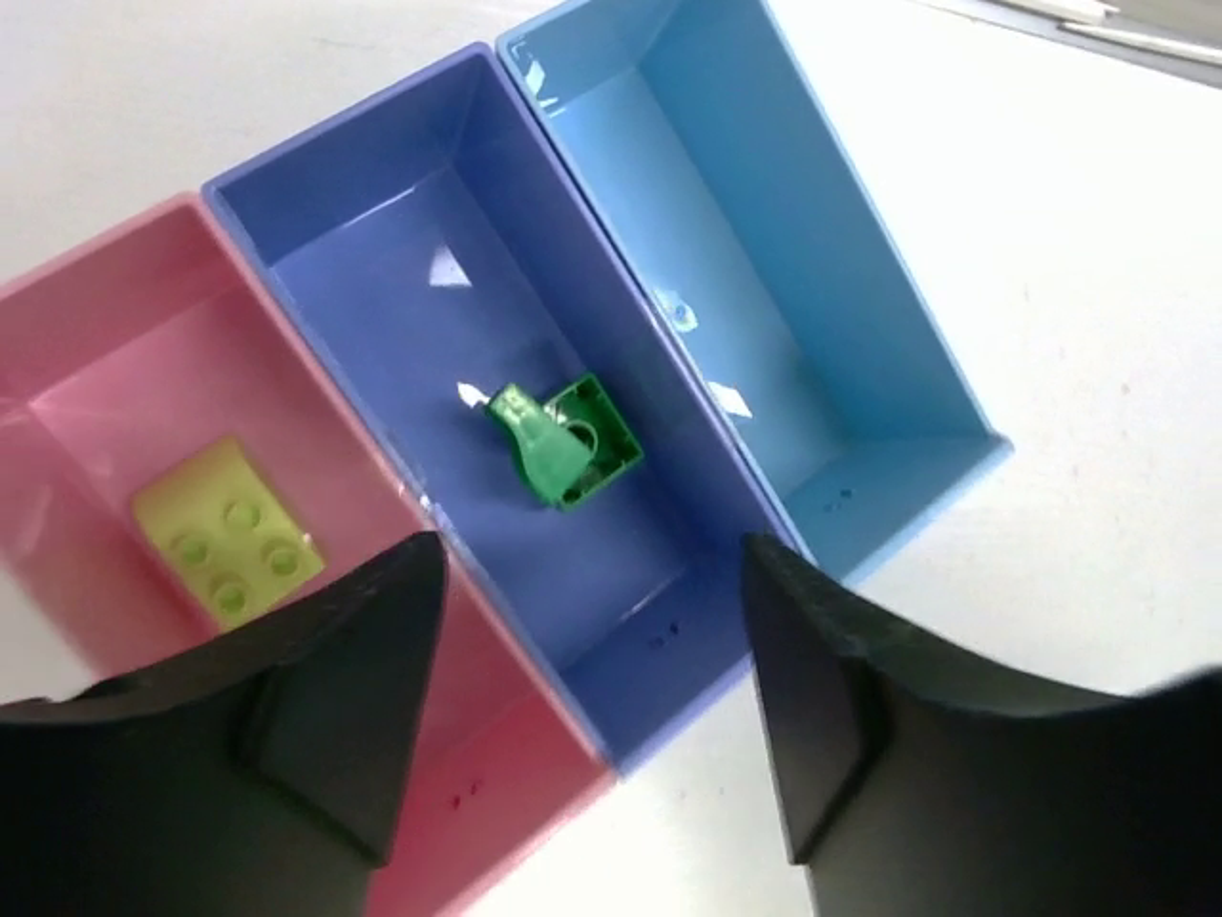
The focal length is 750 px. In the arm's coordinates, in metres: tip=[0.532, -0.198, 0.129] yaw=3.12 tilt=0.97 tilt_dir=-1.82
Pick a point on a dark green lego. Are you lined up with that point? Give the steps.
Dark green lego: pixel (564, 440)
Where the gripper would land if it went straight down: (503, 533)
Gap right in the picture ≈ 0.010 m
Gap up in the picture ≈ 0.027 m
Picture right, in the arm's axes = (cos(yaw), sin(yaw)) = (cos(3.12), sin(3.12)) = (-1.000, 0.022)
Picture up, in the arm's axes = (-sin(yaw), cos(yaw)) = (-0.022, -1.000)
Move = gap right * picture right + gap up * picture up = 0.010 * (-1.000, 0.022) + 0.027 * (-0.022, -1.000) = (-0.011, -0.027) m
Goal = tip + move = (0.532, -0.198) + (-0.011, -0.027) = (0.521, -0.225) m
Distance to move = sqrt((-0.011)^2 + (-0.027)^2) = 0.029 m
Lined up (within 0.02 m)? 0.029 >= 0.02, so no
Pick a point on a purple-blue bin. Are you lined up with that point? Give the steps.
Purple-blue bin: pixel (365, 251)
Where the gripper would land if it went straight down: (503, 533)
Gap right in the picture ≈ -0.044 m
Gap up in the picture ≈ 0.088 m
Picture right, in the arm's axes = (cos(yaw), sin(yaw)) = (cos(3.12), sin(3.12)) = (-1.000, 0.022)
Picture up, in the arm's axes = (-sin(yaw), cos(yaw)) = (-0.022, -1.000)
Move = gap right * picture right + gap up * picture up = -0.044 * (-1.000, 0.022) + 0.088 * (-0.022, -1.000) = (0.042, -0.089) m
Goal = tip + move = (0.532, -0.198) + (0.042, -0.089) = (0.574, -0.287) m
Distance to move = sqrt(0.042^2 + (-0.089)^2) = 0.098 m
Lined up (within 0.02 m)? 0.098 >= 0.02, so no
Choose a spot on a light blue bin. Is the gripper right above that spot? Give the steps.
Light blue bin: pixel (764, 230)
Where the gripper would land if it went straight down: (503, 533)
Gap right in the picture ≈ 0.084 m
Gap up in the picture ≈ 0.102 m
Picture right, in the arm's axes = (cos(yaw), sin(yaw)) = (cos(3.12), sin(3.12)) = (-1.000, 0.022)
Picture up, in the arm's axes = (-sin(yaw), cos(yaw)) = (-0.022, -1.000)
Move = gap right * picture right + gap up * picture up = 0.084 * (-1.000, 0.022) + 0.102 * (-0.022, -1.000) = (-0.086, -0.100) m
Goal = tip + move = (0.532, -0.198) + (-0.086, -0.100) = (0.446, -0.298) m
Distance to move = sqrt((-0.086)^2 + (-0.100)^2) = 0.132 m
Lined up (within 0.02 m)? 0.132 >= 0.02, so no
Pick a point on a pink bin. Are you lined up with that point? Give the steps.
Pink bin: pixel (77, 409)
Where the gripper would land if it went straight down: (503, 533)
Gap right in the picture ≈ -0.120 m
Gap up in the picture ≈ 0.036 m
Picture right, in the arm's axes = (cos(yaw), sin(yaw)) = (cos(3.12), sin(3.12)) = (-1.000, 0.022)
Picture up, in the arm's axes = (-sin(yaw), cos(yaw)) = (-0.022, -1.000)
Move = gap right * picture right + gap up * picture up = -0.120 * (-1.000, 0.022) + 0.036 * (-0.022, -1.000) = (0.119, -0.039) m
Goal = tip + move = (0.532, -0.198) + (0.119, -0.039) = (0.651, -0.237) m
Distance to move = sqrt(0.119^2 + (-0.039)^2) = 0.125 m
Lined up (within 0.02 m)? 0.125 >= 0.02, so no
